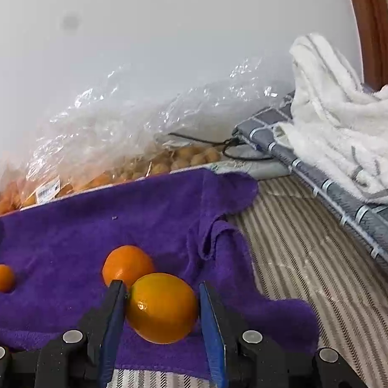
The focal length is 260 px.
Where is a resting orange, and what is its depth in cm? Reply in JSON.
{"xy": [126, 261], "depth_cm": 19.4}
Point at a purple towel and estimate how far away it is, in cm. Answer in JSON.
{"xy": [81, 238], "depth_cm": 30.0}
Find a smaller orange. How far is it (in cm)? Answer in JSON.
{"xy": [2, 277], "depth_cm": 24.6}
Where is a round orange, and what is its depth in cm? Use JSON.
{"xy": [164, 312], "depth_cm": 10.2}
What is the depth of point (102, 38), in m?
0.33
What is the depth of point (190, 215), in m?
0.27
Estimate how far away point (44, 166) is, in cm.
39.2
